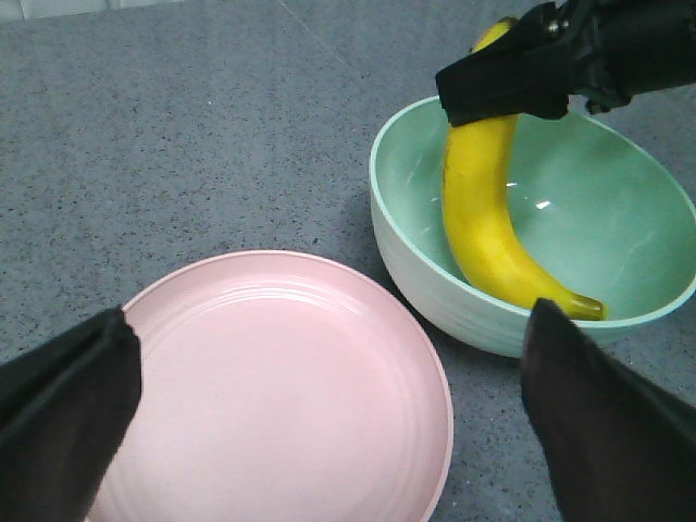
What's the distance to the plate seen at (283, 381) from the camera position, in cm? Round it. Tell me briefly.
About 31 cm.

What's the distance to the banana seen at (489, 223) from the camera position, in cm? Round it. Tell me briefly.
About 32 cm.

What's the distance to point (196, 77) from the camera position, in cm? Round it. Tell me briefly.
About 52 cm.

